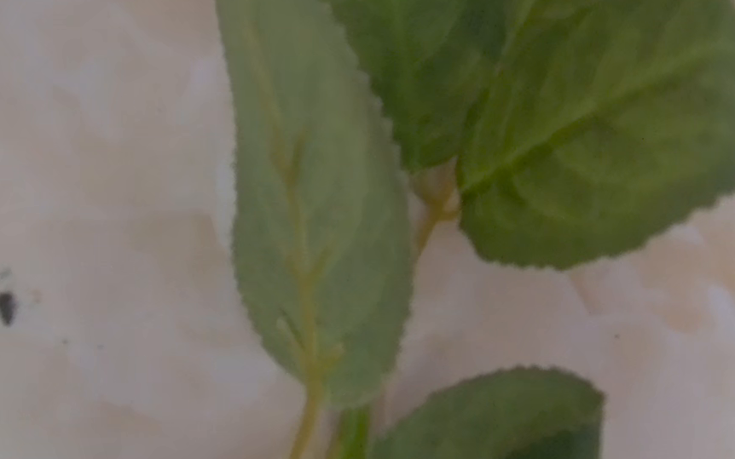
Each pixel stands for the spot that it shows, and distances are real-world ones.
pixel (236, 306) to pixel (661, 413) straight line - 8.3 cm
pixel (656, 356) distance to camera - 10.9 cm
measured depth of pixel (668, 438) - 10.8 cm
